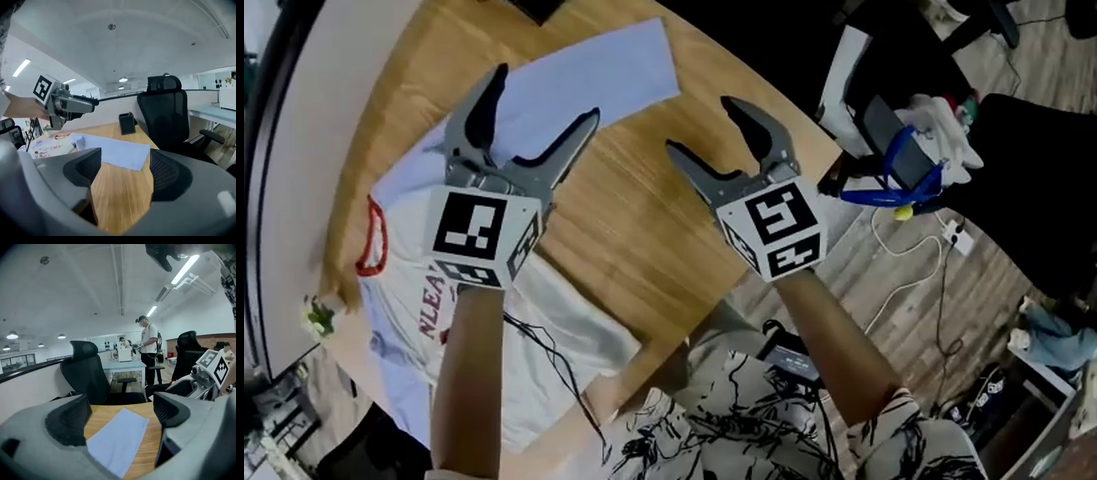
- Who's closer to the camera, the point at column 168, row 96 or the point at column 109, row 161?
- Should be the point at column 109, row 161.
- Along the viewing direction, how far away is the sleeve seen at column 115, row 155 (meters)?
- Roughly 0.268 metres from the viewpoint.
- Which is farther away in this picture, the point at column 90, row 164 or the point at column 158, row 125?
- The point at column 158, row 125, by depth.
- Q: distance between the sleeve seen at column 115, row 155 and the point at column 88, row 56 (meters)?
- They're about 3.545 metres apart.
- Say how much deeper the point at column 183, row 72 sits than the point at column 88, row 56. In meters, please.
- It's 0.688 metres farther away.
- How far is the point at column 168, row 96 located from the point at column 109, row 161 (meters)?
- About 0.668 metres.
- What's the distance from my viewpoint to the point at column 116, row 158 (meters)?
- 0.249 metres, roughly.
